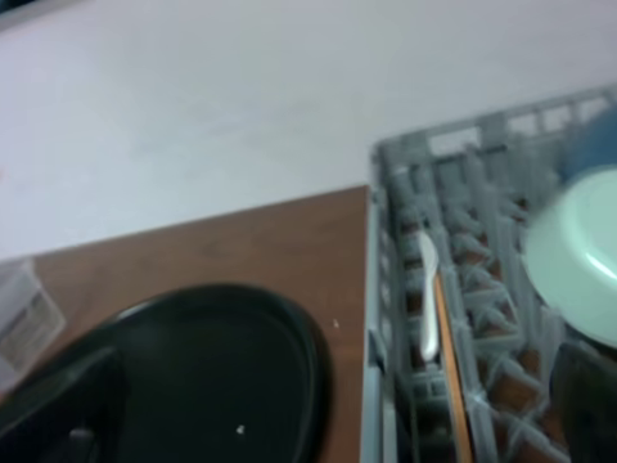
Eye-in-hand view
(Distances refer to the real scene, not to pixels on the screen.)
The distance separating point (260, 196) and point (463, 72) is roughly 359 mm.
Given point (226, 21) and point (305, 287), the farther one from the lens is point (226, 21).
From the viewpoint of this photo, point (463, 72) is 535 mm away.
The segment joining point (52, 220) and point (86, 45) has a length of 348 mm.
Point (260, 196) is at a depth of 696 mm.
